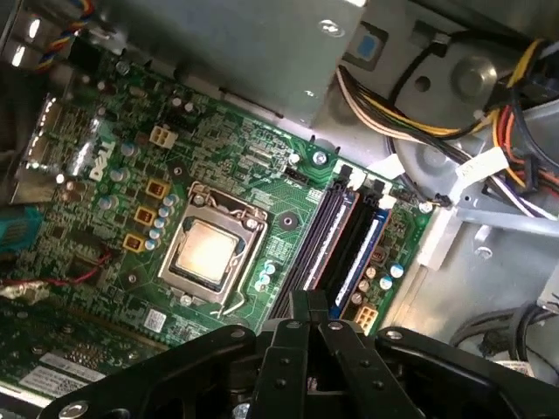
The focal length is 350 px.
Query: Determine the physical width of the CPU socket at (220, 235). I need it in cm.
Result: 5.0 centimetres
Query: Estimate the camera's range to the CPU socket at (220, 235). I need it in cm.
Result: 21.1 centimetres
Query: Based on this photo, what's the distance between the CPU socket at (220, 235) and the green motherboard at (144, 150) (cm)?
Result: 7.1 centimetres
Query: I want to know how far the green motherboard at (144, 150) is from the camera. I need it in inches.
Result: 8.4 inches
